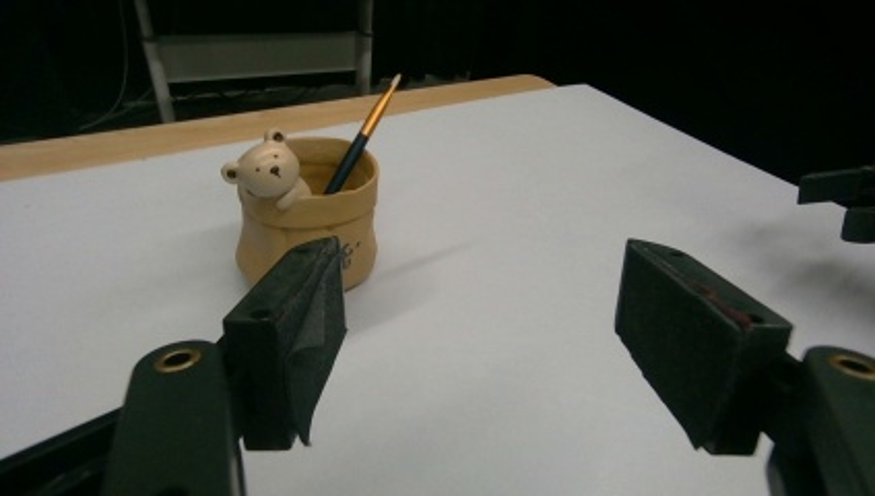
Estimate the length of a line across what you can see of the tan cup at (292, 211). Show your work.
Actual size ≈ 7.0 cm
Endpoints: (241, 210), (371, 214)
Size in the image = √((371 − 241)² + (214 − 210)²) = 130 px
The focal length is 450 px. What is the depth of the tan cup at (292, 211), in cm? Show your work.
Depth = focal length × actual size ÷ size in the image = 450 × 7.0 ÷ 130 = 24.2 cm
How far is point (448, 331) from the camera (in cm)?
27.3
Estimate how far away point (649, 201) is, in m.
0.436
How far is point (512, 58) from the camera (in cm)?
140.7
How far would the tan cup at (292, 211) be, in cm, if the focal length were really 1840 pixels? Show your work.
Depth = focal length × actual size ÷ size in the image = 1840 × 7.0 ÷ 130 = 99.1 cm
